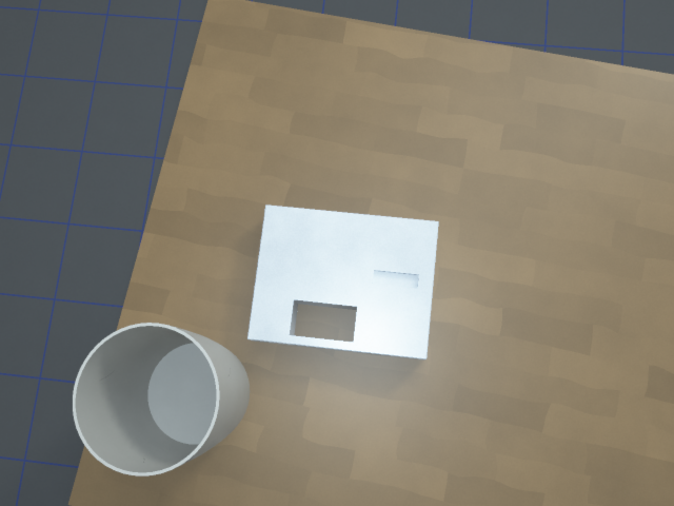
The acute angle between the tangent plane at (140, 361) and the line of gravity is 3 degrees.
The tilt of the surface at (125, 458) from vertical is 1 degree.
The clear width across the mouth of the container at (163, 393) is 6.8 centimetres.
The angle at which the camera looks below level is 79 degrees.
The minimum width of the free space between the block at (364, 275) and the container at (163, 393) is 1.2 centimetres.
